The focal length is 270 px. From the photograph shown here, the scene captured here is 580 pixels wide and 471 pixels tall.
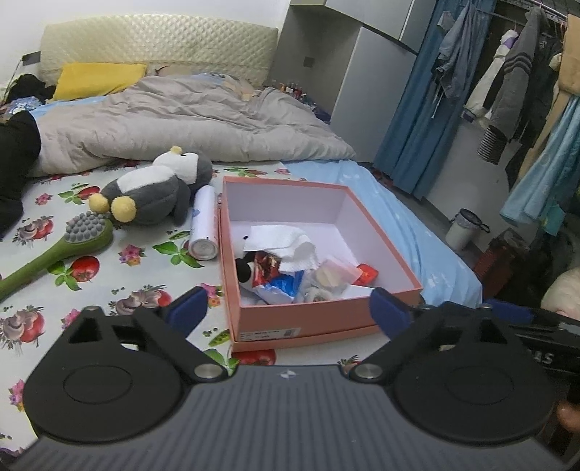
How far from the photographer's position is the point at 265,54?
1.822m

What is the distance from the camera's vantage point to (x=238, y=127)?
98.2cm

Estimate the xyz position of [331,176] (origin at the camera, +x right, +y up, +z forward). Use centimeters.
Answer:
(15.6, 18.9, 97.9)

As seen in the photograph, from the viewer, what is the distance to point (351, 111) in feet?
6.790

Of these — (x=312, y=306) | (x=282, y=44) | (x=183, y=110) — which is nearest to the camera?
(x=312, y=306)

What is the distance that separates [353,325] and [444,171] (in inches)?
89.50

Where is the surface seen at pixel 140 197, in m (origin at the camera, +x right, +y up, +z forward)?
(-0.283, 0.057, 0.458)

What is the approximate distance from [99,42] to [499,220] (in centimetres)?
327.0

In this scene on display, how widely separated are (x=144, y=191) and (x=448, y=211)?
2.435m

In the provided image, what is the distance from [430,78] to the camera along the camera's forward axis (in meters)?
1.908

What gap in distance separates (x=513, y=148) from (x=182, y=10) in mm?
2661

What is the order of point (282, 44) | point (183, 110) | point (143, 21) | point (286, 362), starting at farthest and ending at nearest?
point (282, 44) > point (143, 21) > point (183, 110) > point (286, 362)

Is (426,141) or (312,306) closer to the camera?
(312,306)

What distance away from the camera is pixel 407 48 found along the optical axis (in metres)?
1.804

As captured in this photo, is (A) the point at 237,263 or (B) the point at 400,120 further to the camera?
(B) the point at 400,120

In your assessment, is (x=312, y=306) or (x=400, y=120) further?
(x=400, y=120)

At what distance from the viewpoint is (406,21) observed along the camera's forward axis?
1.585 m

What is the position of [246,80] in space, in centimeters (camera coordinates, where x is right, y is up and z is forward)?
(-33.4, 115.0, 188.7)

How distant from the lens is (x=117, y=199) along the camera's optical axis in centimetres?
43.8

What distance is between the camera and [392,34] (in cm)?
163.8

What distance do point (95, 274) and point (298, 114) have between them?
1138 mm

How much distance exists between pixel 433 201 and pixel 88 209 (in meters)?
2.579

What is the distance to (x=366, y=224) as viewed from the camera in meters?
0.588
